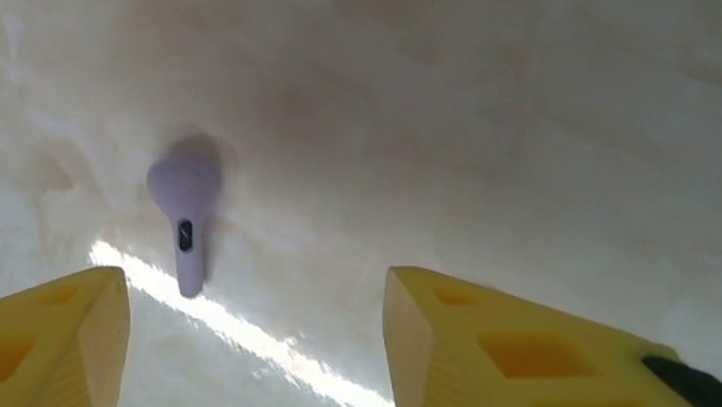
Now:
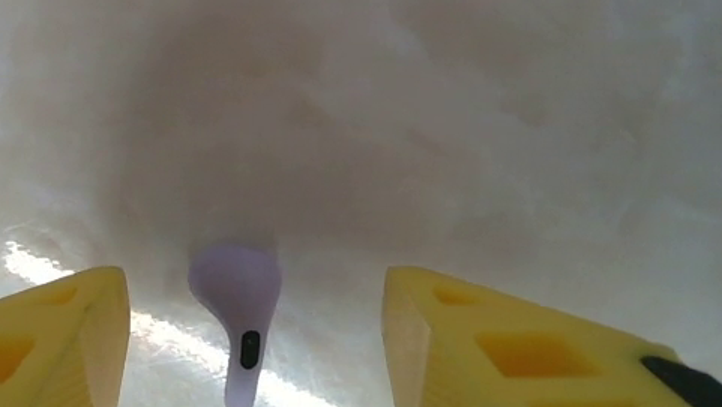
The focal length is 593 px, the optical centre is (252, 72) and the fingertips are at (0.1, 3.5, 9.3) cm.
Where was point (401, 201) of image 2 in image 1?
[315, 125]
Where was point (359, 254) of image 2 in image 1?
[280, 167]
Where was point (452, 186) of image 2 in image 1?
[358, 113]
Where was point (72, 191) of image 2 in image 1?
[68, 119]
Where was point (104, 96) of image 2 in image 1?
[89, 46]
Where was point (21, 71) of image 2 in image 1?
[31, 28]
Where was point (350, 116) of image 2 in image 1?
[272, 57]
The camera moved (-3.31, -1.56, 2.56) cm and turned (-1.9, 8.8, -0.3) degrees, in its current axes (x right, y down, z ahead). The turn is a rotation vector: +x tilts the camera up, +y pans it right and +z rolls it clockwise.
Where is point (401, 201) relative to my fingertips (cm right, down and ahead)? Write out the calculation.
Match in image 1: (315, 125)
Lens distortion: small
Without the rotation = (315, 125) rotated by (1.9, -8.8, 0.3) degrees = (223, 105)
Parallax in x = 223 - 401 = -178 px
Pixels from centre = 223 - 252 = -29 px
Depth = (focal length * move right - pixels from centre * move ahead) / parallax = (593 * (-3.31) - (-29) * 2.56) / (-178) = (-1962.83 - (-74.24)) / (-178) = -1888.59 / (-178) = 10.6 cm
Right of the camera = (x - centre x) * depth / focal length = (401 - 252) * 10.6 / 593 = 2.7 cm
Down from the camera = (y - centre y) * depth / focal length = (201 - 72) * 10.6 / 593 = 2.3 cm
Offset = (right, down, depth) - fingertips = (2.7, 2.3, 10.6) - (0.1, 3.5, 9.3) = (2.6, -1.2, 1.3) cm
Between the fingers? no
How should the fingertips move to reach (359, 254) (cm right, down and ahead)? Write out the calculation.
Match in image 1: (280, 167)
Lens distortion: small
Without the rotation = (280, 167) rotated by (1.9, -8.8, 0.3) degrees = (188, 147)
Parallax in x = 188 - 359 = -171 px
Pixels from centre = 188 - 252 = -64 px
Depth = (focal length * move right - pixels from centre * move ahead) / parallax = (593 * (-3.31) - (-64) * 2.56) / (-171) = (-1962.83 - (-163.84)) / (-171) = -1798.99 / (-171) = 10.5 cm
Right of the camera = (x - centre x) * depth / focal length = (359 - 252) * 10.5 / 593 = 1.9 cm
Down from the camera = (y - centre y) * depth / focal length = (254 - 72) * 10.5 / 593 = 3.2 cm
Offset = (right, down, depth) - fingertips = (1.9, 3.2, 10.5) - (0.1, 3.5, 9.3) = (1.8, -0.3, 1.2) cm
Between the fingers? maybe
